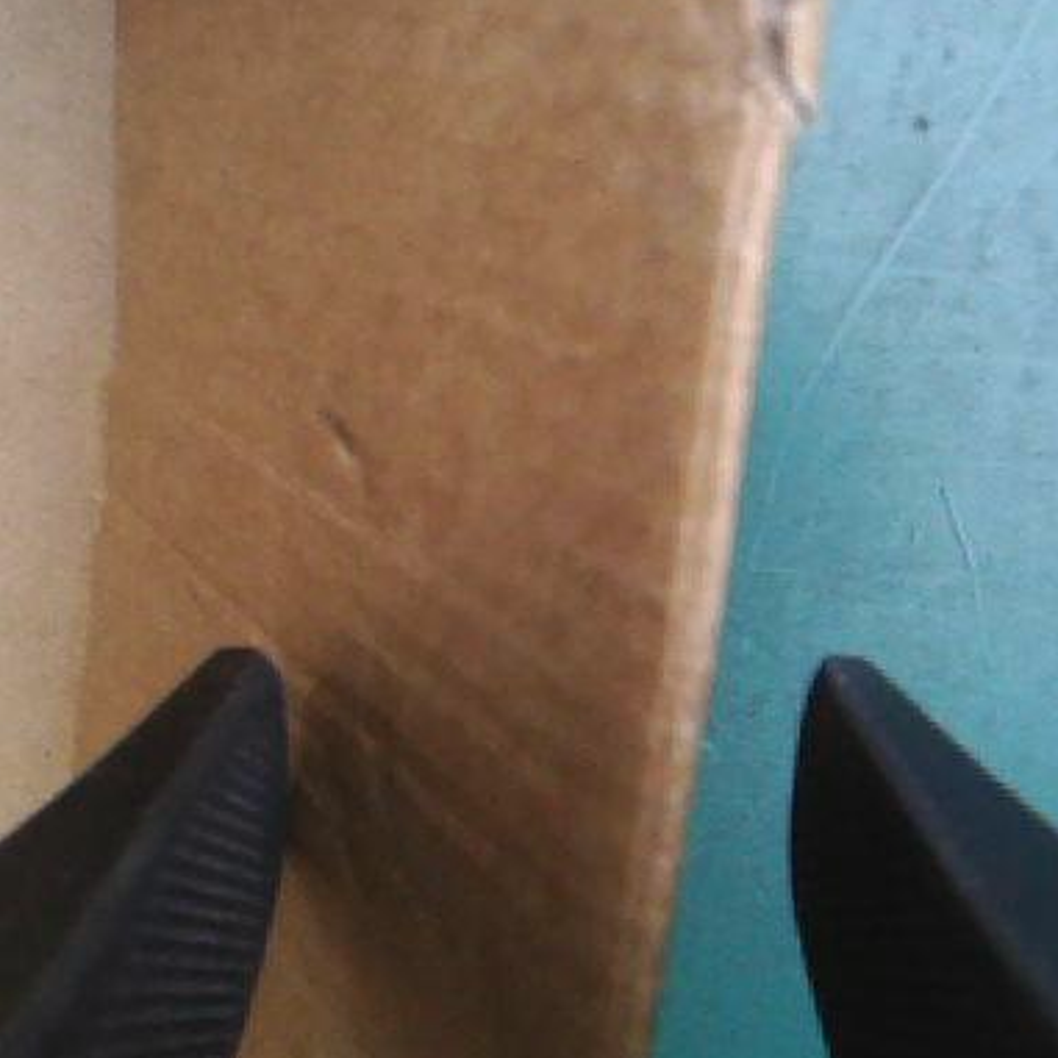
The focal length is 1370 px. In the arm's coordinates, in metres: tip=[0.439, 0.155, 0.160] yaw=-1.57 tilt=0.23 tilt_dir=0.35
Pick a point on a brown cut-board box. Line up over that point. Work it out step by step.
Brown cut-board box: pixel (465, 54)
Where the gripper would land: (542, 750)
Offset right in the picture ≈ -0.007 m
Offset up in the picture ≈ 0.060 m
Picture right, in the arm's axes = (cos(yaw), sin(yaw)) = (cos(-1.57), sin(-1.57)) = (0.001, -1.000)
Picture up, in the arm's axes = (-sin(yaw), cos(yaw)) = (1.000, 0.001)
Move = offset right · picture right + offset up · picture up = -0.007 · (0.001, -1.000) + 0.060 · (1.000, 0.001) = (0.060, 0.007) m
New position = tip + move = (0.439, 0.155) + (0.060, 0.007) = (0.499, 0.162) m
Length of the move = √(0.060² + 0.007²) = 0.060 m
Already lined up (within 0.02 m)? 0.060 ≥ 0.02, so no
